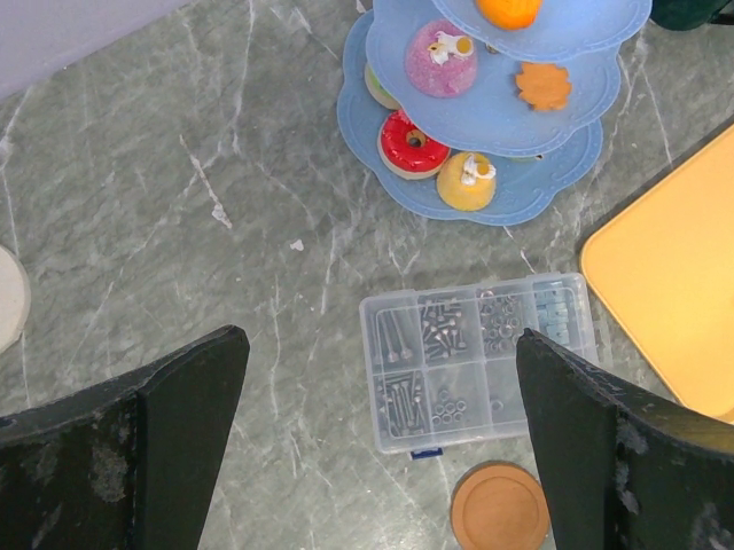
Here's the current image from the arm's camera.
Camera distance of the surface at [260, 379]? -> 46.3 centimeters
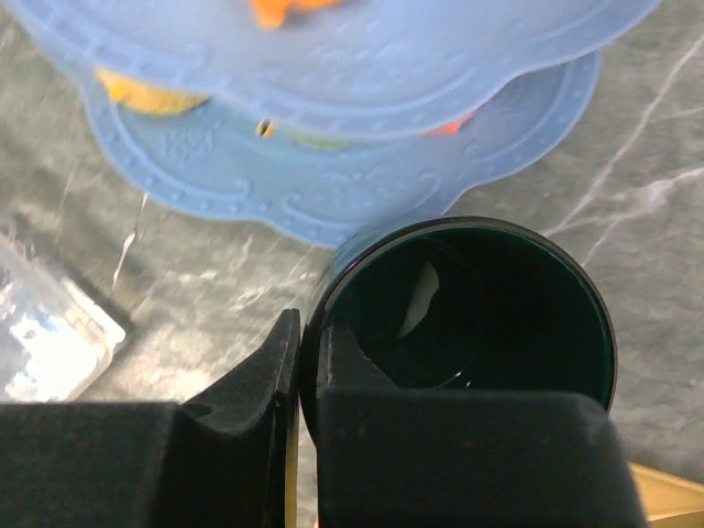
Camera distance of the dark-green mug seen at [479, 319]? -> 21.0 centimeters
